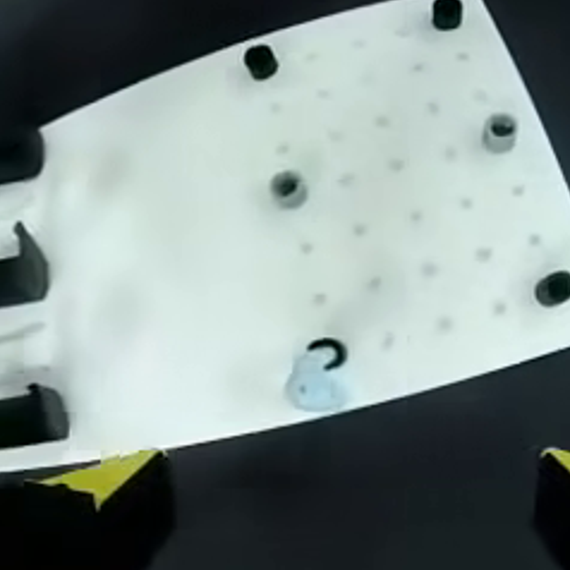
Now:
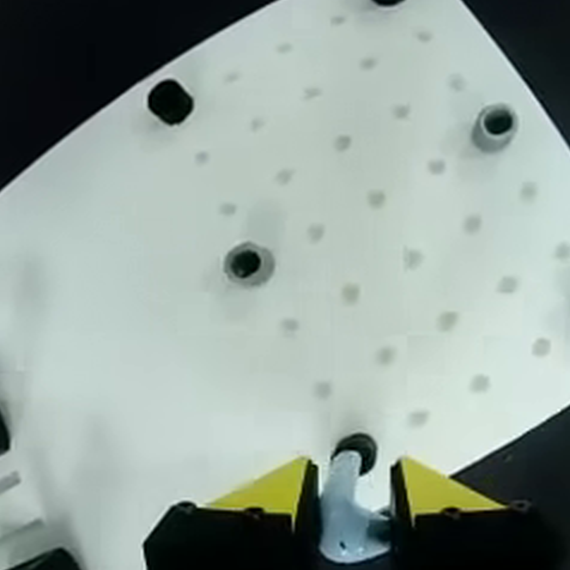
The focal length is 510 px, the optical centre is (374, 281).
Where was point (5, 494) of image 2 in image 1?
[23, 340]
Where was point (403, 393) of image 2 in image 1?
[381, 317]
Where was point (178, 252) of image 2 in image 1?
[236, 172]
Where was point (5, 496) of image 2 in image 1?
[22, 342]
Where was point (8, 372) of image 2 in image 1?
[63, 236]
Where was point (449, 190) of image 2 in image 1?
[455, 173]
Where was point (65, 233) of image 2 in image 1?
[149, 139]
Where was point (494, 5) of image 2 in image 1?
[527, 46]
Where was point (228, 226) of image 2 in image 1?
[280, 161]
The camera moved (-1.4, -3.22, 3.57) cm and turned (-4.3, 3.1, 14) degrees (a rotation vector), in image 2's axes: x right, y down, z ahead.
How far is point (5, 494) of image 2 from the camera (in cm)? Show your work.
Same point in image 1: (23, 340)
Lens distortion: too large to triangulate
Depth ≈ 14.2 cm
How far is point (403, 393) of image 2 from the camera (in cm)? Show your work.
Same point in image 1: (381, 317)
Lens distortion: small
Corrected for the turn = (381, 317) rotated by (4.3, -3.1, -14) degrees = (358, 280)
Parallax in y = 280 - 393 = -113 px
Pixels from centre = 280 - 281 = -1 px
Depth = (focal length × move down - pixels from centre × move ahead) / parallax = (510 × (-3.22) - (-1) × 3.57) / (-113) = (-1642.2 - (-3.57)) / (-113) = -1638.63 / (-113) = 14.5 cm
